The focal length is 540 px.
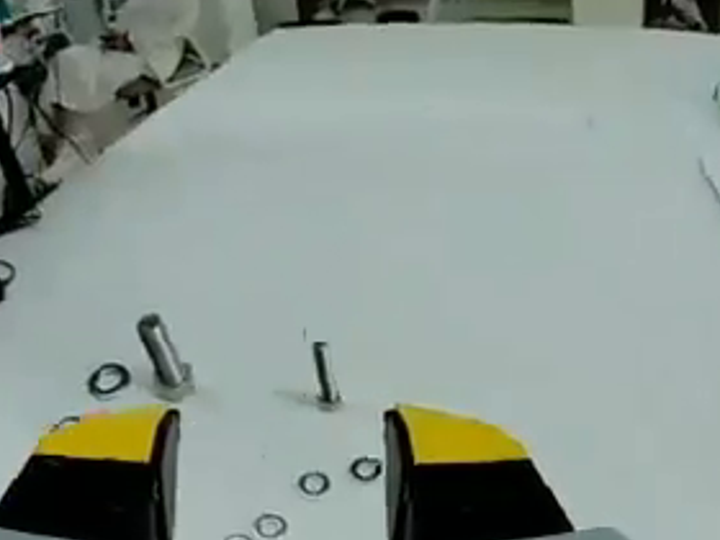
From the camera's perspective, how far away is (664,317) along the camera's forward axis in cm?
39.3

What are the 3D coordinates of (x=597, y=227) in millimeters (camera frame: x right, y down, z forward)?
(232, -32, 492)

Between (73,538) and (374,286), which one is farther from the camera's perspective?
(374,286)

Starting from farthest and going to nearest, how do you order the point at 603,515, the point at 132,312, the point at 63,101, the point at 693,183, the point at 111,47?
the point at 111,47, the point at 63,101, the point at 693,183, the point at 132,312, the point at 603,515

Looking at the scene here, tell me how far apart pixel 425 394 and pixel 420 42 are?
838 millimetres

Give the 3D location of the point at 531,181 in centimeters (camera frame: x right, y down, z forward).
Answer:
(18.9, -9.0, 57.0)

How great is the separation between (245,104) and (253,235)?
1.263 ft

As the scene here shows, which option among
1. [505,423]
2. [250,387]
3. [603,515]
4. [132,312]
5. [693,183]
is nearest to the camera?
[603,515]

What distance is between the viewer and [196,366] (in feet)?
1.32

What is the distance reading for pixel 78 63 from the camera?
2.10 metres

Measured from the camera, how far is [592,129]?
649 mm

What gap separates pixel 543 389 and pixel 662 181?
327 millimetres

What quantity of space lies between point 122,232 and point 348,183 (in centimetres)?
25.9

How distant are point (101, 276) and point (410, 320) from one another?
30.4 cm

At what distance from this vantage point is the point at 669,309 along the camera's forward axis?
1.307 feet

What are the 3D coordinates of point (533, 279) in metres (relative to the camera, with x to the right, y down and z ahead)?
(0.149, 0.012, 0.450)

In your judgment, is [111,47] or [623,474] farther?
[111,47]

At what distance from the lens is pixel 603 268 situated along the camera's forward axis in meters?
0.45

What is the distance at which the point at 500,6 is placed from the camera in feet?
13.60

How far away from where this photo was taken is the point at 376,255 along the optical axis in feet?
1.62

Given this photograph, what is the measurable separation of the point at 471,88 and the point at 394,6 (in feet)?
13.69

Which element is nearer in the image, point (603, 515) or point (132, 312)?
point (603, 515)

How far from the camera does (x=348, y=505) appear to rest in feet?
1.01
